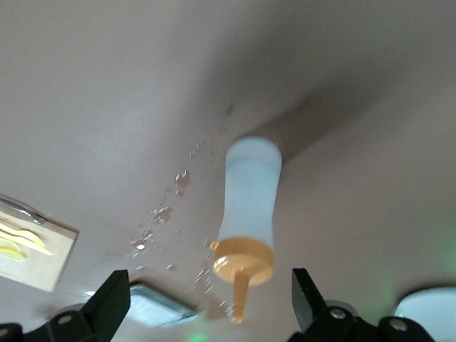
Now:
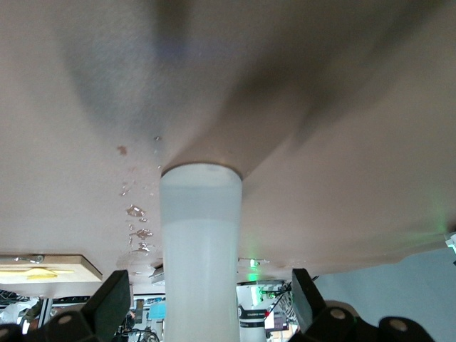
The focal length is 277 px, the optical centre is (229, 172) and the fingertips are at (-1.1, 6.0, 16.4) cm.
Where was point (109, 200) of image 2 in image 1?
[176, 157]
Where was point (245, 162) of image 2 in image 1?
[290, 148]
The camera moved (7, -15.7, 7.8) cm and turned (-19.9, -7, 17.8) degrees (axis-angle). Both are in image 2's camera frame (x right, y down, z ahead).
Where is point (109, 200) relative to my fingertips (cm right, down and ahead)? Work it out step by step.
Same point in image 1: (176, 157)
Lens distortion: small
Corrected for the turn = (176, 157) rotated by (19.9, 7, -17.8) degrees = (190, 70)
Disparity in y = 70 - 200 = -130 px
Pixels from centre = 70 - 172 = -102 px
Depth = (focal length * move down - pixels from centre * move ahead) / disparity = (277 * (-15.7) - (-102) * 7.8) / (-130) = (-4348.9 - (-795.6)) / (-130) = -3553.3 / (-130) = 27.3 cm
Right of the camera ~ -12.0 cm
Down from the camera ~ 2.8 cm
Offset = (right, down, depth) - fingertips = (-12.0, 2.8, 27.3) - (-1.1, 6.0, 16.4) = (-10.9, -3.2, 10.9) cm
Between the fingers? no
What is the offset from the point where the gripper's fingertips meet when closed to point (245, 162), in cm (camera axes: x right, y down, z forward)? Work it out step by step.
Same point in image 1: (290, 148)
Lens distortion: small
Corrected for the turn = (290, 148) rotated by (19.9, 7, -17.8) degrees = (307, 15)
Disparity in y = 15 - 162 = -147 px
Pixels from centre = 15 - 172 = -157 px
Depth = (focal length * move down - pixels from centre * move ahead) / disparity = (277 * (-15.7) - (-157) * 7.8) / (-147) = (-4348.9 - (-1224.6)) / (-147) = -3124.3 / (-147) = 21.3 cm
Right of the camera = (x - centre x) * depth / focal length = (245 - 229) * 21.3 / 277 = 1.2 cm
Down from the camera = (y - centre y) * depth / focal length = (162 - 172) * 21.3 / 277 = -0.8 cm
Offset = (right, down, depth) - fingertips = (1.2, -0.8, 21.3) - (-1.1, 6.0, 16.4) = (2.3, -6.8, 4.9) cm
Between the fingers? no
